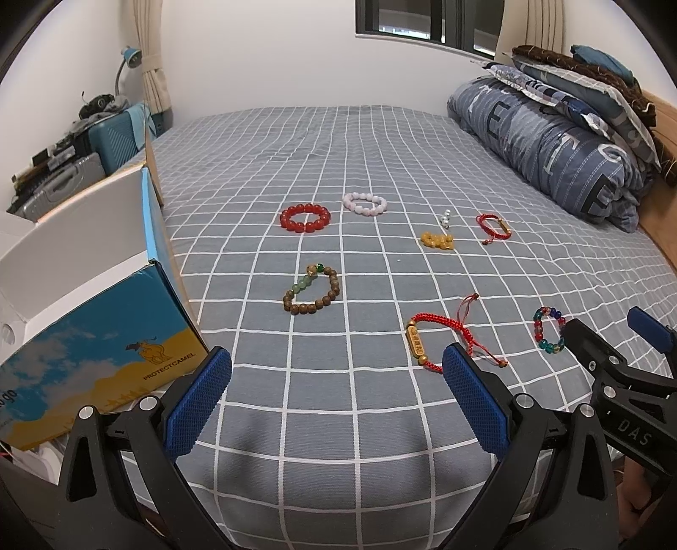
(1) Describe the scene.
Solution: Several beaded and corded bracelets are spread out on a bed with a grey and white checked cover. Folded bedding is piled at the right, and an open cardboard box sits at the left. Black gripper parts with blue pads reach in from the bottom and right edges.
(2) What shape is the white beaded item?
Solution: A round ring
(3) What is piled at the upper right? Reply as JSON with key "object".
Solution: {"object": "folded bedding and pillows"}
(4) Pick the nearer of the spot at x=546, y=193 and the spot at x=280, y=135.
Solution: the spot at x=546, y=193
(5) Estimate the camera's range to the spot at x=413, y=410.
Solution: 6.5 inches
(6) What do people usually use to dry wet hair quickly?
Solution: A hair dryer
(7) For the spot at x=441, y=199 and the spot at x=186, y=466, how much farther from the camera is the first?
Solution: 12.6 inches
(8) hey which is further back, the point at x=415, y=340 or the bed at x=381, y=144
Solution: the bed
